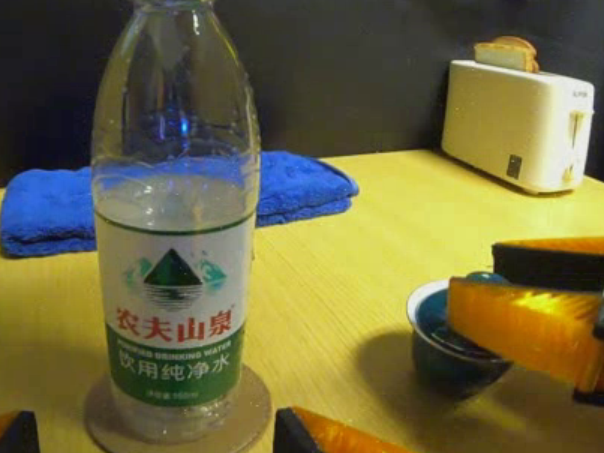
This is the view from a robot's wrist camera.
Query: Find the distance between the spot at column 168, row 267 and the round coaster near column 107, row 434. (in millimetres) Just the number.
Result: 114
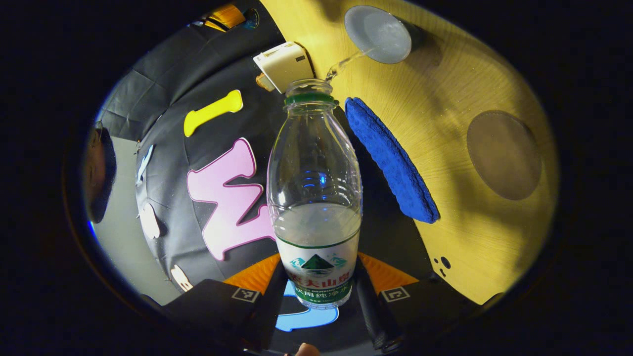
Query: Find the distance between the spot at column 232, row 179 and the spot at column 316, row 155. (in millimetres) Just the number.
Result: 424
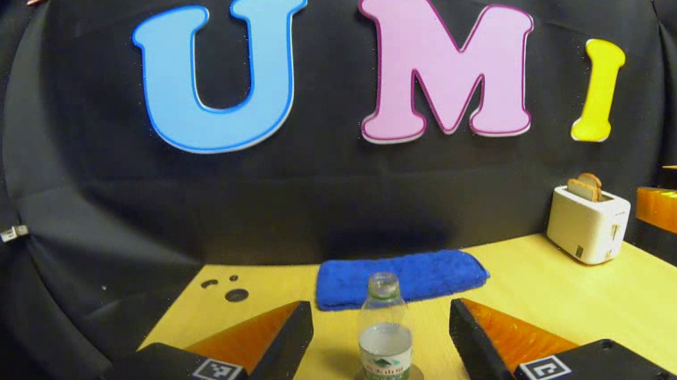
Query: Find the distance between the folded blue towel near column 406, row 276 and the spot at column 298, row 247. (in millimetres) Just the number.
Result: 232
